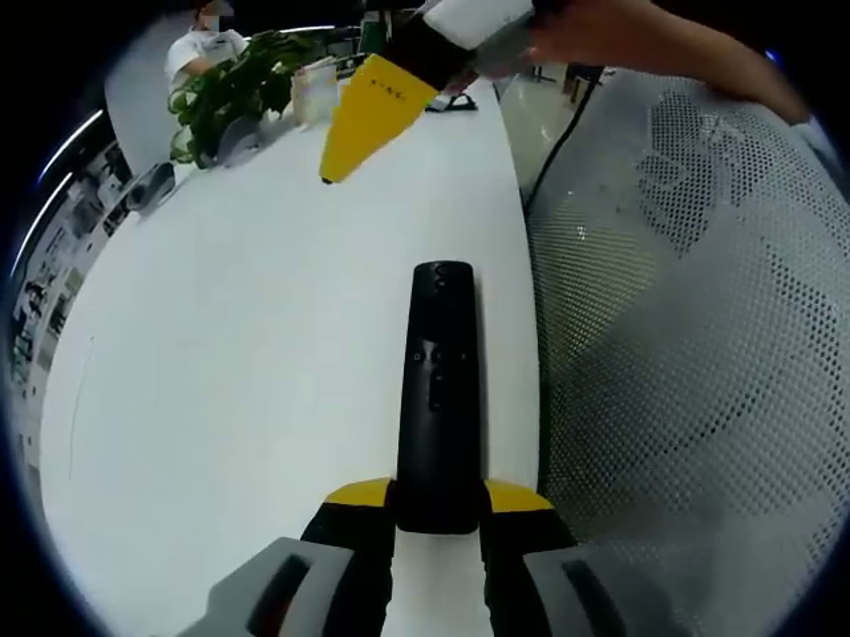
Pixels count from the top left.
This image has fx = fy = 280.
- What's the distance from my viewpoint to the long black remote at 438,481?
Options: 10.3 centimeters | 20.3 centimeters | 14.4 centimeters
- 10.3 centimeters
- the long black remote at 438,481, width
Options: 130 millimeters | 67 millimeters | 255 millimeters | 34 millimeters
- 34 millimeters
